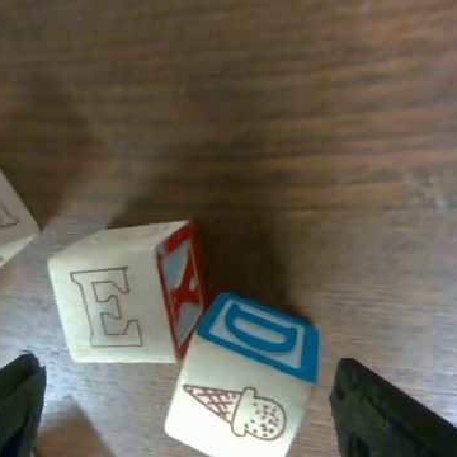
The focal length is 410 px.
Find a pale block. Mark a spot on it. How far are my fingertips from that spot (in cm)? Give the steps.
Where the fingertips would meet: at (184, 378), depth ≈ 9.5 cm
Pale block: at (249, 370), depth ≈ 9.1 cm
Ahead = object depth − fingertip depth = 9.1 − 9.5 = -0.4 cm
Right of the fingertips ≈ 1.4 cm
Down from the fingertips ≈ -0.3 cm
Distance = √(ahead² + right² + down²) = √((-0.4)² + 1.4² + (-0.3)²) = 1.5 cm
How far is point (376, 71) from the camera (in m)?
0.10
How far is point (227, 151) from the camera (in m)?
0.11
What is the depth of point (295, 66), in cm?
10.4
